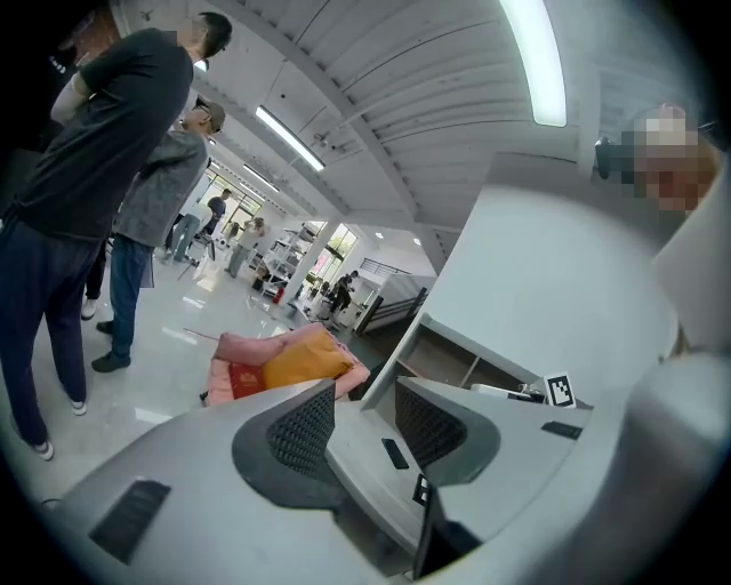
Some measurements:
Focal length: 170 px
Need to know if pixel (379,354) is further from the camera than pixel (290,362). yes
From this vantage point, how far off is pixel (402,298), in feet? 18.1
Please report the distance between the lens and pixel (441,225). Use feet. 7.5
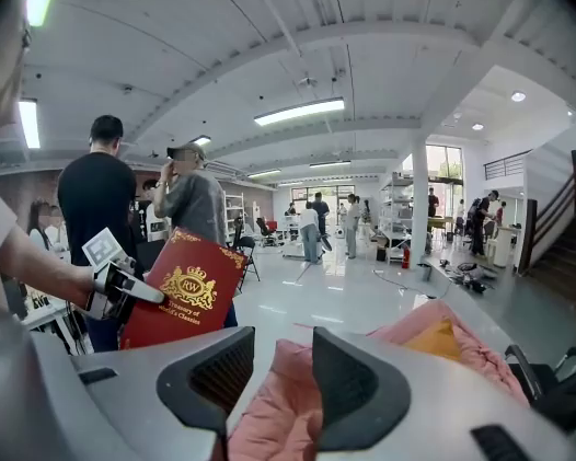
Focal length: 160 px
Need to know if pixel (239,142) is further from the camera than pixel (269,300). yes
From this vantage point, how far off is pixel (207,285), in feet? 1.0
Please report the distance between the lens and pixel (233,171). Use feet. 16.7
